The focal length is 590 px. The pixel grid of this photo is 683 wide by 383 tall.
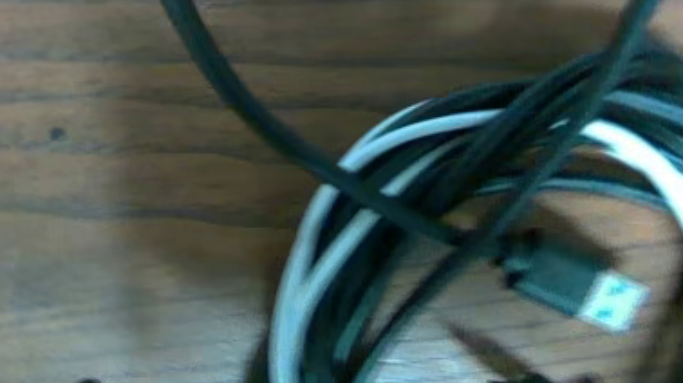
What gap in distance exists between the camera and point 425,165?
12.8 cm

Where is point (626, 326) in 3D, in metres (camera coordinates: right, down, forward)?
(0.068, 0.032, 0.142)

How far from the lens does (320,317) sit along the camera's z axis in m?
0.130

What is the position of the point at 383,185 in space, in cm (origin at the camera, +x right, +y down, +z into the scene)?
(0.9, -0.1, 12.7)

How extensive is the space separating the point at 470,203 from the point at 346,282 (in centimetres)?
3.4

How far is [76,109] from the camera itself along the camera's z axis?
5.12 inches

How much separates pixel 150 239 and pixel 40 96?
4.1cm

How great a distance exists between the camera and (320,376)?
0.130 metres

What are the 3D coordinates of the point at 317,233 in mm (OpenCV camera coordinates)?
(-6, 10, 131)

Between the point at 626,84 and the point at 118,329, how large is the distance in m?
0.125

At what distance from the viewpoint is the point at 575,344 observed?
14.2 centimetres

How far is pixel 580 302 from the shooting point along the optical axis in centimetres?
13.6

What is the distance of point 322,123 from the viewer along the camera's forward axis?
0.444 ft

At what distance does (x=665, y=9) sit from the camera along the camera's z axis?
14.3 centimetres

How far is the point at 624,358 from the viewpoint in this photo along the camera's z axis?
143 millimetres

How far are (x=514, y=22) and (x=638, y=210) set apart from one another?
5.3cm

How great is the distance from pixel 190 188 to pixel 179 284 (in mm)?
22

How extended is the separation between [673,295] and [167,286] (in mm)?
120
